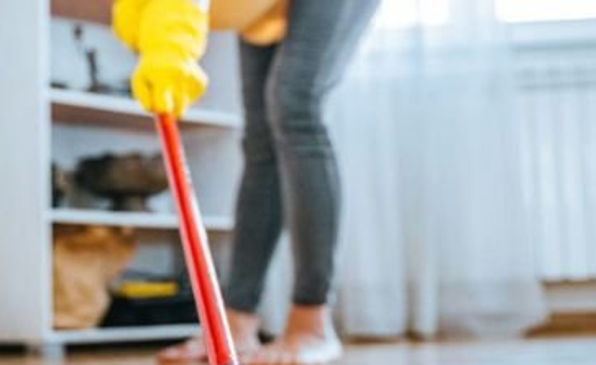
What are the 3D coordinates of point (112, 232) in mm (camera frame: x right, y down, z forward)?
(-401, 108, 2623)

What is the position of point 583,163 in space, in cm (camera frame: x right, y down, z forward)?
(67, -4, 291)

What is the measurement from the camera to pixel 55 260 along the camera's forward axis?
2.49 m

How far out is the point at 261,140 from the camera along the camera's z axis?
1.97 m

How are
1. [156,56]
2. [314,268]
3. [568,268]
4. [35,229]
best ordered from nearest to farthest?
[156,56] → [314,268] → [35,229] → [568,268]

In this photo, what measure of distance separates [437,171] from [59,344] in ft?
3.12

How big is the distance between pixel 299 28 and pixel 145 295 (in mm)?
897

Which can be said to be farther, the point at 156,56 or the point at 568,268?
the point at 568,268

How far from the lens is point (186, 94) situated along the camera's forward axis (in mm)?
1245

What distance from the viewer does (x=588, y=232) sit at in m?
2.90

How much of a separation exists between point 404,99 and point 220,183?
47 cm

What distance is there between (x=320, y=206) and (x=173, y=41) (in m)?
0.60

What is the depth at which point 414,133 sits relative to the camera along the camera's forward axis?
2.84m

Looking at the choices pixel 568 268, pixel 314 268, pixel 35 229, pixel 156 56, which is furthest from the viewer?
pixel 568 268

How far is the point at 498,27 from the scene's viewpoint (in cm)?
283

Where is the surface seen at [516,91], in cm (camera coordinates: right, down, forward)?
(52, -22, 293)

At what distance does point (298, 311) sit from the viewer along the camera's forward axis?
1.85 metres

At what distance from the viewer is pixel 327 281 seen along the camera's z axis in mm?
1834

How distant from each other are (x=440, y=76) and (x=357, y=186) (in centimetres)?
32

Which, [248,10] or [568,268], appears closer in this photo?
[248,10]

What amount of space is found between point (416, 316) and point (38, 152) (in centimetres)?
94

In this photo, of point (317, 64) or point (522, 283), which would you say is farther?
point (522, 283)

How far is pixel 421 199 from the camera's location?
9.29ft
